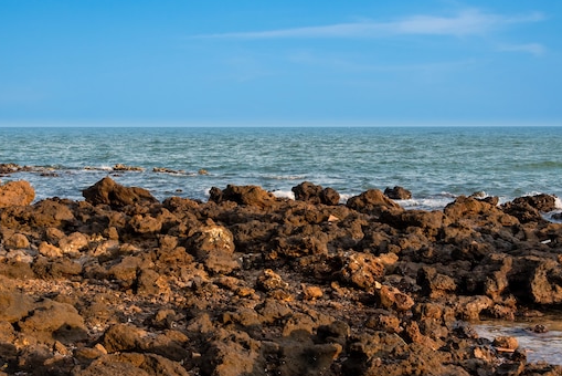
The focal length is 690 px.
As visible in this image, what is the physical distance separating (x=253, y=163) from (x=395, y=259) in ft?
118

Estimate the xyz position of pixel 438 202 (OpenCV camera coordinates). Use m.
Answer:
(5.49, 0.52, 24.24)

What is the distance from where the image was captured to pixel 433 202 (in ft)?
79.9

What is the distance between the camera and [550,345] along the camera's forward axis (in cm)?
825

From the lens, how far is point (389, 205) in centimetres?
1977

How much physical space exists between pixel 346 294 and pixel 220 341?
3.85 metres

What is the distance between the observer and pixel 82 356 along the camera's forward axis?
6.36 meters

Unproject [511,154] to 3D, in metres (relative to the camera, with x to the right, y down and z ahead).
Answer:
(18.42, -2.68, 55.80)

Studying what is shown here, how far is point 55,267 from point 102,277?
2.58 feet

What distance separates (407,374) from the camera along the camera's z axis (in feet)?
21.1

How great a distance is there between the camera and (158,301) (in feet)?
30.9

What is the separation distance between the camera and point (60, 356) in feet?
20.8

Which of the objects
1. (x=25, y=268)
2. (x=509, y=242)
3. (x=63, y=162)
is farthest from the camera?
(x=63, y=162)

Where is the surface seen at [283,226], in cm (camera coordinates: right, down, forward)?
(4, 76, 1389)

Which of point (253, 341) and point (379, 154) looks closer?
point (253, 341)

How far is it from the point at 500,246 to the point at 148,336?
7947mm

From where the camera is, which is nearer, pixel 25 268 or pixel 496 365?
pixel 496 365

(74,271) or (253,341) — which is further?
(74,271)

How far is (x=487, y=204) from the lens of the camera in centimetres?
1954

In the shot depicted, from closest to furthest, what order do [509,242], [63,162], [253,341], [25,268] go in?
[253,341] → [25,268] → [509,242] → [63,162]

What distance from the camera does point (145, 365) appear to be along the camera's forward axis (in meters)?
5.96

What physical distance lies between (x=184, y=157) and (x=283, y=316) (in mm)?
48281

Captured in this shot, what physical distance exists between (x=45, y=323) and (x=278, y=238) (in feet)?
18.9
